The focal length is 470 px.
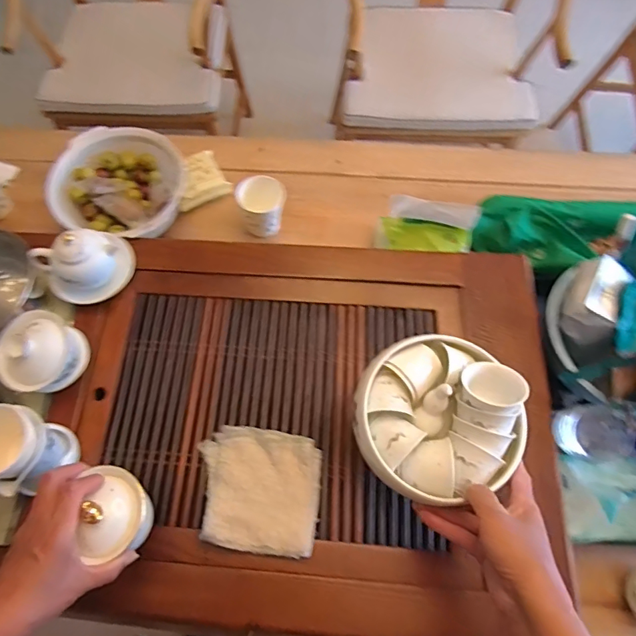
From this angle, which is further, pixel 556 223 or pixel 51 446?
pixel 556 223

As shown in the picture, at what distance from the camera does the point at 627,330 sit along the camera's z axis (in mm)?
584

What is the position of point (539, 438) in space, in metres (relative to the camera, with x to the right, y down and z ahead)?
(0.254, 0.141, 0.562)

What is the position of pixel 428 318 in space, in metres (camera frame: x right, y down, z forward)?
(0.145, 0.001, 0.642)

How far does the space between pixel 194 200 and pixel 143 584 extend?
0.57 meters

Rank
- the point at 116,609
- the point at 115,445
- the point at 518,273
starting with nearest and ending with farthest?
the point at 116,609, the point at 115,445, the point at 518,273

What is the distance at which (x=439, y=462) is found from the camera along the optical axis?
18.20 inches

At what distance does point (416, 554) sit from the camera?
0.52 meters

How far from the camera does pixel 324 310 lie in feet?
2.11

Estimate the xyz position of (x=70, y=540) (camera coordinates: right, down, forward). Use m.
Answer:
(-0.214, 0.192, 0.381)

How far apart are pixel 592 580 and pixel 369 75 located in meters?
1.25

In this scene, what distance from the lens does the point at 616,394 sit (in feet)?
1.80

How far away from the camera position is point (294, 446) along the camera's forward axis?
1.774 ft

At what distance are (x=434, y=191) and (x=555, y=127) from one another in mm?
1273

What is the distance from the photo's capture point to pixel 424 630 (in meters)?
0.49

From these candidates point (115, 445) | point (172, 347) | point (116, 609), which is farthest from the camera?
point (172, 347)

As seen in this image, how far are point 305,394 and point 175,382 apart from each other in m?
0.17

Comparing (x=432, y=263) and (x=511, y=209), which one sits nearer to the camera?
(x=432, y=263)

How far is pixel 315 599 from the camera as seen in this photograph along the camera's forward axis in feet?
1.63

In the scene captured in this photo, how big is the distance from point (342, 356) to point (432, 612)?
0.30 metres

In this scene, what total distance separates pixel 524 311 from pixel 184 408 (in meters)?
0.46

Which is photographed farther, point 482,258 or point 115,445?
point 482,258

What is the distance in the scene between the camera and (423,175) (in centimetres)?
86.8
